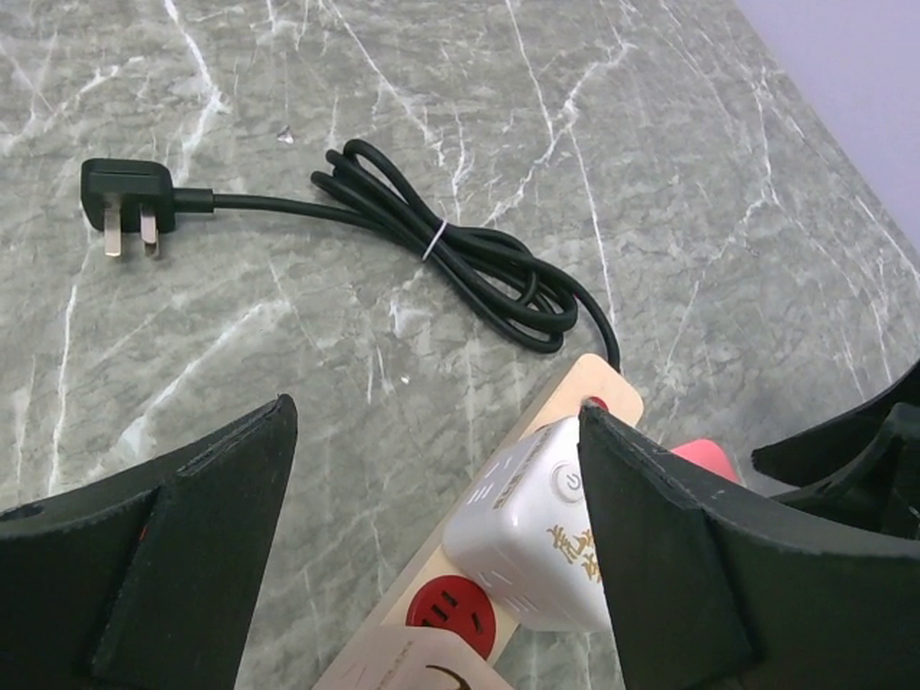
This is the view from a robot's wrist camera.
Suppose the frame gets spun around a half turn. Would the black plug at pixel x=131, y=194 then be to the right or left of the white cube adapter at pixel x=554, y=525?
right

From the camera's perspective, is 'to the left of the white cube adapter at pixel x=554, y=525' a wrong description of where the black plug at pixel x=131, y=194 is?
no

